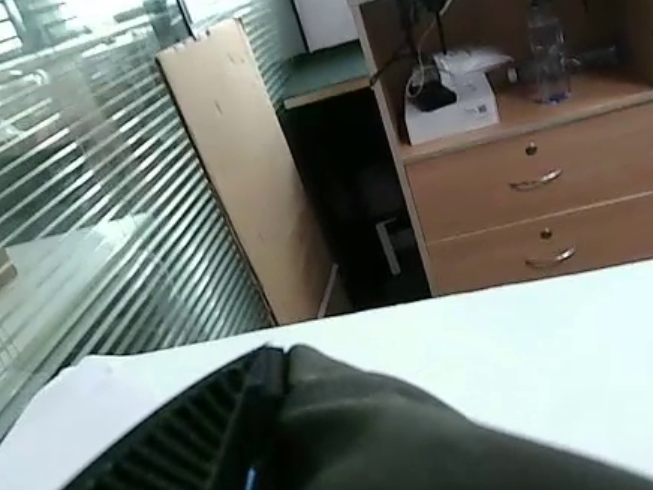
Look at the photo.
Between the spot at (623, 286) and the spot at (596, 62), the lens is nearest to the spot at (623, 286).
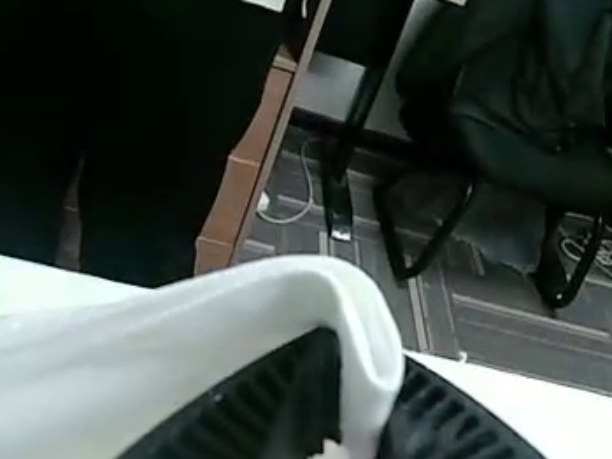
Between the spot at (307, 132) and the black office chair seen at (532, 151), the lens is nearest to the black office chair seen at (532, 151).
